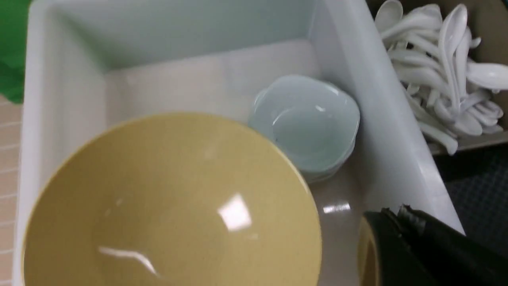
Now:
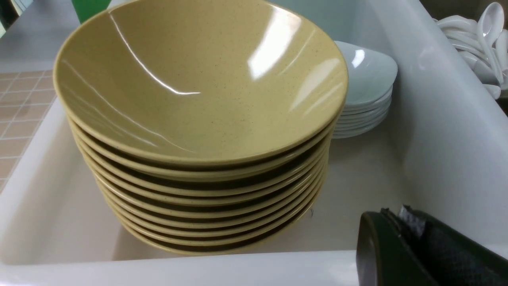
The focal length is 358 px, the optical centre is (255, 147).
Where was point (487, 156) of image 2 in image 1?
hidden
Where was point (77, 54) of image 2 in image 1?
[39, 252]
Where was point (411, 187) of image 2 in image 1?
hidden
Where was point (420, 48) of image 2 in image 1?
[381, 110]
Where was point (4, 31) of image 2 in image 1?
out of view
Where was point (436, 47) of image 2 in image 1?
[397, 120]
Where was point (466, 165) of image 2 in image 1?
hidden
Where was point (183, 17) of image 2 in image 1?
[136, 144]
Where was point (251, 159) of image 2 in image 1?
out of view
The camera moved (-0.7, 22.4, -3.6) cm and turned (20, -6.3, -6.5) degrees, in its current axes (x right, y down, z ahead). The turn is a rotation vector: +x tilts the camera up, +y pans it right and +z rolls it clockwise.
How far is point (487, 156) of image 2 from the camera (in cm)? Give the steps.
Match in image 1: hidden, so can't triangulate
Depth by eye ≈ 29.4 cm
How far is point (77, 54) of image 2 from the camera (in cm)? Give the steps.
Match in image 1: (39, 252)
Lens distortion: small
Corrected for the turn = (39, 252) rotated by (-20, 6.3, 6.5) degrees = (41, 369)
Disparity in y = 369 - 54 = 315 px
Pixels from centre = 369 - 147 = 222 px
Depth = (focal length * move down - pixels from centre * move ahead) / disparity = (358 * 22.4 - 222 * (-3.6)) / 315 = (8019.2 - (-799.2)) / 315 = 8818.4 / 315 = 28.0 cm
